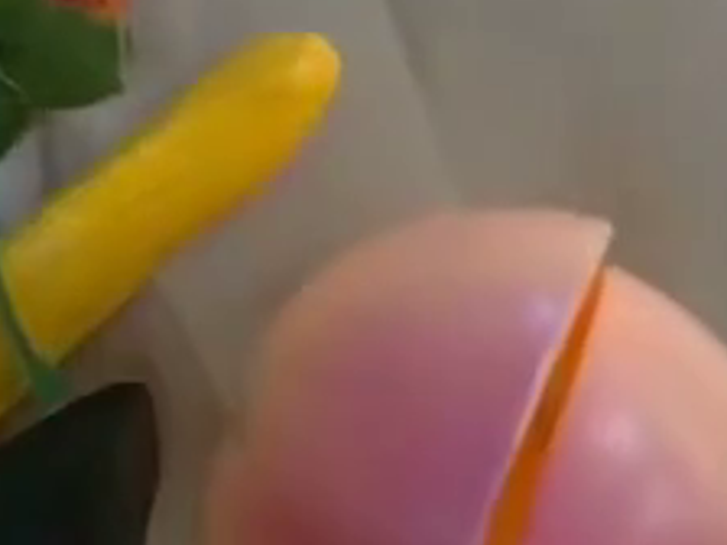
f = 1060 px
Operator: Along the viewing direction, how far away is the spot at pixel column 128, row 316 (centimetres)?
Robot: Around 11.0 centimetres.
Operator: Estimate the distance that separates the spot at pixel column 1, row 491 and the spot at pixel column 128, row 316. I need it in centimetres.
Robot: Around 3.3 centimetres.
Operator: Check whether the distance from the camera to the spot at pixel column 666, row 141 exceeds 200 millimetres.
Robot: No.
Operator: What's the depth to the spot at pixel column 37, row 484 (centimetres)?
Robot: Around 8.1 centimetres.
